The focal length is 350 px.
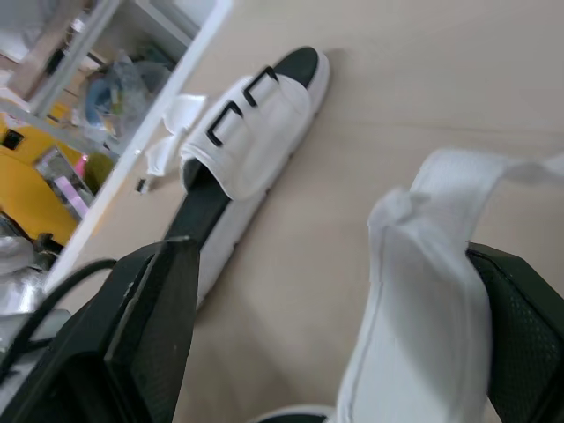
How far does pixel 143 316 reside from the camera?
62 mm

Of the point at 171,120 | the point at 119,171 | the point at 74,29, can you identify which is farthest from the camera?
the point at 74,29

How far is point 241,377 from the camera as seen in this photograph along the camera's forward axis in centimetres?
21.6

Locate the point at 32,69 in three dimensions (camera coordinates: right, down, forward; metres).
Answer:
(-0.801, -0.454, 1.091)

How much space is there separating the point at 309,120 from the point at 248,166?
6.5cm

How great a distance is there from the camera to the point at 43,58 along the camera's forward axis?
105.6 cm

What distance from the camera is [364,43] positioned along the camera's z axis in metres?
0.290

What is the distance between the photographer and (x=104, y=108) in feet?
4.047

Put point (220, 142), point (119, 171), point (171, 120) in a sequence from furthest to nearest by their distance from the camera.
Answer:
point (119, 171) → point (171, 120) → point (220, 142)

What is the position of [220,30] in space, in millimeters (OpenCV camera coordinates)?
(-108, -310, 588)

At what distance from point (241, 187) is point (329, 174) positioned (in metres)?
0.068

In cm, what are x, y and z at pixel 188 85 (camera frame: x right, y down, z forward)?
(-15.9, -20.9, 57.1)

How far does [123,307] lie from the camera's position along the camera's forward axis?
0.062 meters

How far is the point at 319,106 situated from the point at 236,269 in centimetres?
15.0

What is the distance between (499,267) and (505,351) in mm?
16

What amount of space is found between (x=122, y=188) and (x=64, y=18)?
864 millimetres

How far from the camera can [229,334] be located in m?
0.240

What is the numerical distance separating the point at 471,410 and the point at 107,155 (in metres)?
0.929

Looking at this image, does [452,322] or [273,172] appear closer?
[452,322]

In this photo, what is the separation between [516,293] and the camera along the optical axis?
0.065 metres

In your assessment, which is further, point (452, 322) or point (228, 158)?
point (228, 158)

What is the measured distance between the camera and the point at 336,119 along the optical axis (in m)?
0.270

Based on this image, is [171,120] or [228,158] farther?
[171,120]
